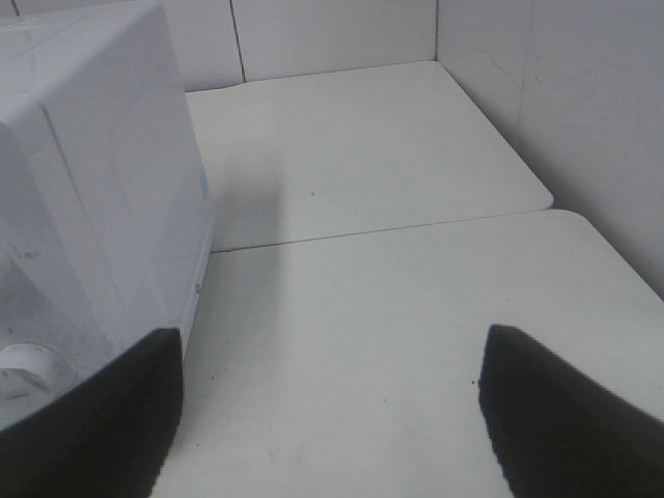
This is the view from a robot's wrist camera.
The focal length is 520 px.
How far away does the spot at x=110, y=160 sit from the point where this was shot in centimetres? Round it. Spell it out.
thirty-two centimetres
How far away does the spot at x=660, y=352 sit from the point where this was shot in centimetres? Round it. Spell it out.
forty centimetres
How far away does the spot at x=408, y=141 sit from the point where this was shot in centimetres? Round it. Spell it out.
seventy-six centimetres
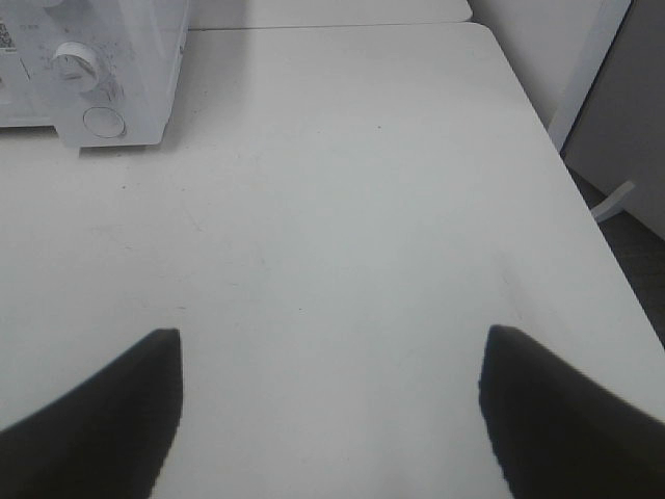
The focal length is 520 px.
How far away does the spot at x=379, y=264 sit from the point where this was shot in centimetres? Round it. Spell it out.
forty-four centimetres
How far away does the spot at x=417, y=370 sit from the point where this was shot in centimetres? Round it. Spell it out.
thirty-eight centimetres
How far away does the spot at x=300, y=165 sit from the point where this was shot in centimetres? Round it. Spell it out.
fifty-two centimetres
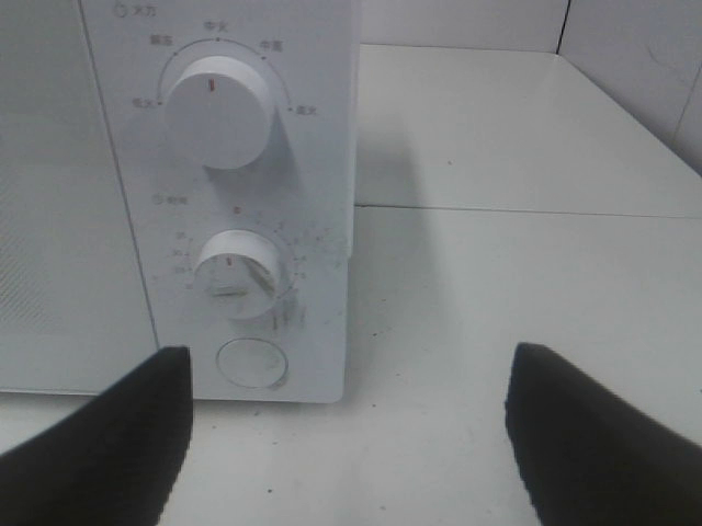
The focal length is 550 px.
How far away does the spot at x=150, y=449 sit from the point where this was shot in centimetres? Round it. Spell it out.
ten centimetres
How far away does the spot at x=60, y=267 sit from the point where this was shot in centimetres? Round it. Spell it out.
twenty-five centimetres
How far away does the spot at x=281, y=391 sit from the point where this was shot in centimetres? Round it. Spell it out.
twenty-nine centimetres
